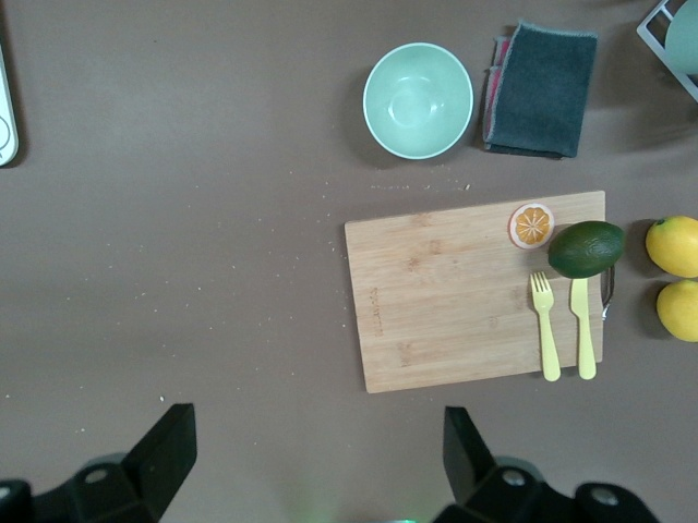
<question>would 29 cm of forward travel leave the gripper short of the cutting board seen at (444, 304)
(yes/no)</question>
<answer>yes</answer>
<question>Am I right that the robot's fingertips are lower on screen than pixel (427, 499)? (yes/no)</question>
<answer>No.</answer>
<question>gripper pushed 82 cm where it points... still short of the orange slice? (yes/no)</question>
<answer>no</answer>
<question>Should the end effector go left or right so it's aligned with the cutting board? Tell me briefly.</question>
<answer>Right.</answer>
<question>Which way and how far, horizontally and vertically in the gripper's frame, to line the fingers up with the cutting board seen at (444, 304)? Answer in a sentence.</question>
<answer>It's 13.5 cm to the right and 3.9 cm down.</answer>
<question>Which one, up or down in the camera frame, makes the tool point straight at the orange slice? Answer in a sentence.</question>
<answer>The answer is up.</answer>
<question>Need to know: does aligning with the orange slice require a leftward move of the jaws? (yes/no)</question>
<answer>no</answer>
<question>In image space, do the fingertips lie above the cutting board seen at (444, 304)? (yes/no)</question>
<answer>No.</answer>
